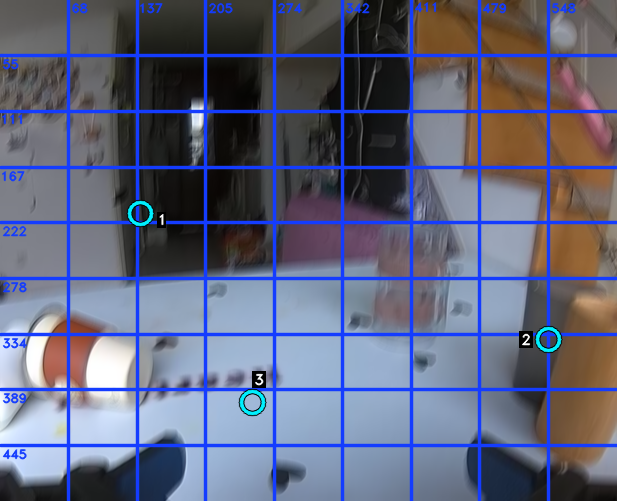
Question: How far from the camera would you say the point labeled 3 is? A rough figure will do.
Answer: It's roughly 35 cm from the lens.

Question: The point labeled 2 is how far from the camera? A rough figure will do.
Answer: 31 cm from the camera.

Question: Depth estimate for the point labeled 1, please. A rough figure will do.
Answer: 380 cm.

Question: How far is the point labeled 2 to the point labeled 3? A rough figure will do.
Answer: It's about 26 cm.

